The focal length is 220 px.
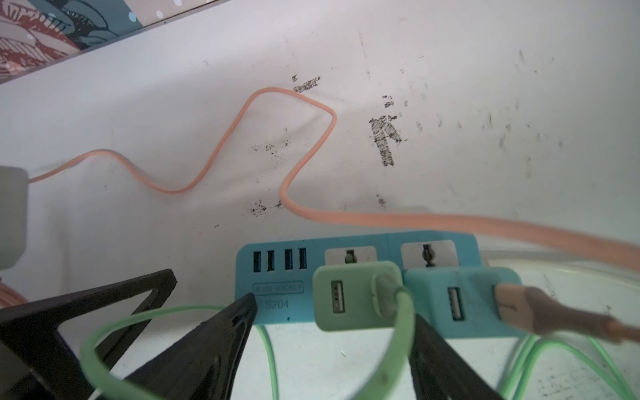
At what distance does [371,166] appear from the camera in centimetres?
19.4

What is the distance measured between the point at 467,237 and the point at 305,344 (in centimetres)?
13.0

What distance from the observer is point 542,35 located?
0.212 meters

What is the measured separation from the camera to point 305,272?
14.7cm

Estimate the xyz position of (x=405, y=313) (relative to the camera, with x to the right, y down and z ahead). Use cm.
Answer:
(2.8, 3.5, 7.4)

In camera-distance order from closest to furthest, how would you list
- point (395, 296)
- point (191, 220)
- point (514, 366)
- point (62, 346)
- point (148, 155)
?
point (395, 296), point (62, 346), point (514, 366), point (191, 220), point (148, 155)

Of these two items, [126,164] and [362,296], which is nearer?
[362,296]

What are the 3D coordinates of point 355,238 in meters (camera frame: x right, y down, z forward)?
(0.025, 0.025, 0.150)

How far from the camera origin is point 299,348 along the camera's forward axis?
0.536ft

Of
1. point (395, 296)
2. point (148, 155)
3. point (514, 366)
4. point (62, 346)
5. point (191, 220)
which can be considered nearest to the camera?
point (395, 296)

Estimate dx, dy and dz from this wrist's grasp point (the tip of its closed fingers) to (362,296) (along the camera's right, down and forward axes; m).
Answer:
(0.019, -0.011, 0.003)

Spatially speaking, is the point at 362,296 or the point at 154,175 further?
the point at 154,175

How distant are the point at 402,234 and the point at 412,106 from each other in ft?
0.393

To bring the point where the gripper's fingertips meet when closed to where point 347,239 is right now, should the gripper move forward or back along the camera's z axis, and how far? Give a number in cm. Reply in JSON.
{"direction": "forward", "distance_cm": 5.5}

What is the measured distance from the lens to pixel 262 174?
0.663 feet

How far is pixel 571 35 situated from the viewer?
0.209 metres

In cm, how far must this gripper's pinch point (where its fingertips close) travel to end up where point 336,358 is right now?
8.6

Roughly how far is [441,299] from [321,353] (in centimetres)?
10.5

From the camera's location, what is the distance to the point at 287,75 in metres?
0.228

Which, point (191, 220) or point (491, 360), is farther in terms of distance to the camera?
point (191, 220)

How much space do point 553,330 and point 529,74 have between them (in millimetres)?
226

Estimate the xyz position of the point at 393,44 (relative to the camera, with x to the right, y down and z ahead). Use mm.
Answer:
(76, -143, 226)

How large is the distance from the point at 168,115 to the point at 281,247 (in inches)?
7.29

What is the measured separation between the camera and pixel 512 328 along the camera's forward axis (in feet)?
0.292

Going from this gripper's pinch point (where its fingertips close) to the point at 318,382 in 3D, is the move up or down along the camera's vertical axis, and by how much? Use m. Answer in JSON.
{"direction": "down", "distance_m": 0.070}

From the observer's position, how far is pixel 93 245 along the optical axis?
7.83 inches
